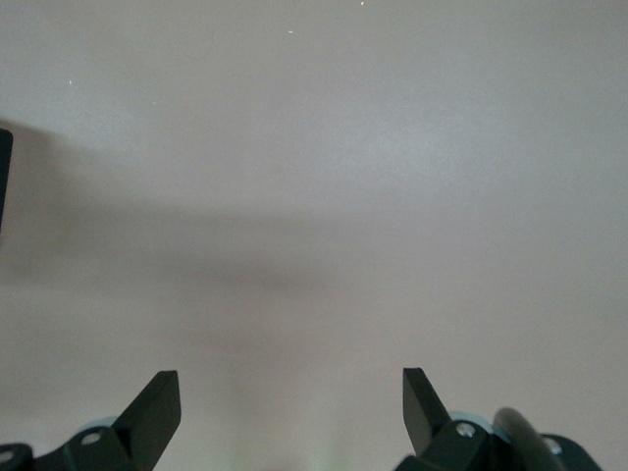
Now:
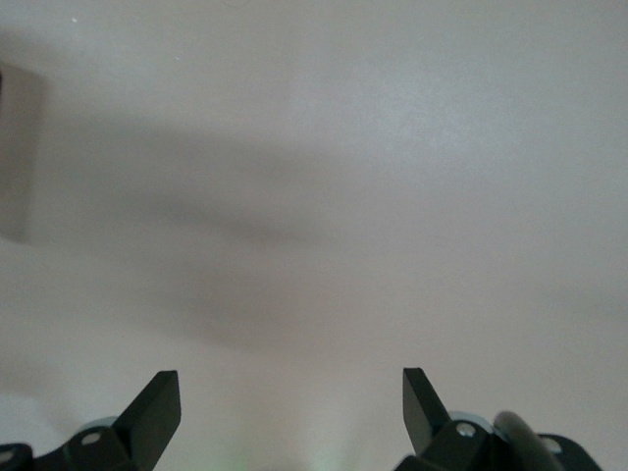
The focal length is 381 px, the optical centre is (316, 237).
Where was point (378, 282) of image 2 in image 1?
[342, 272]
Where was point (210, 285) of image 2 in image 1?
[196, 292]
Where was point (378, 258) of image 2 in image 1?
[339, 251]
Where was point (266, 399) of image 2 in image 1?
[257, 397]
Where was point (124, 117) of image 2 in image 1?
[113, 155]
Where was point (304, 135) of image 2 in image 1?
[263, 153]
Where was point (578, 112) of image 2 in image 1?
[483, 108]
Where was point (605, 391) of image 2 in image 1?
[561, 350]
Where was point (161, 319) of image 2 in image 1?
[156, 329]
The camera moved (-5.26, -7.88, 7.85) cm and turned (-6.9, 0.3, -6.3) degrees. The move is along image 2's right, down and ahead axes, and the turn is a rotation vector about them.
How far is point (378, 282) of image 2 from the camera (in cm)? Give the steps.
Match in image 1: (342, 272)
Lens distortion: small
Without the rotation = (342, 272) rotated by (6.9, -0.3, 6.3) degrees = (338, 229)
Shift in y = 229 - 282 = -53 px
Pixels from centre = 229 - 237 = -8 px
Depth = (focal length * move down - pixels from centre * move ahead) / shift = (381 * (-7.88) - (-8) * 7.85) / (-53) = (-3002.28 - (-62.8)) / (-53) = -2939.48 / (-53) = 55.5 cm
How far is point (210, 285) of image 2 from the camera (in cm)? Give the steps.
Match in image 1: (196, 292)
Lens distortion: small
Without the rotation = (196, 292) rotated by (6.9, -0.3, 6.3) degrees = (192, 232)
Shift in y = 232 - 285 = -53 px
Pixels from centre = 232 - 237 = -5 px
Depth = (focal length * move down - pixels from centre * move ahead) / shift = (381 * (-7.88) - (-5) * 7.85) / (-53) = (-3002.28 - (-39.25)) / (-53) = -2963.03 / (-53) = 55.9 cm
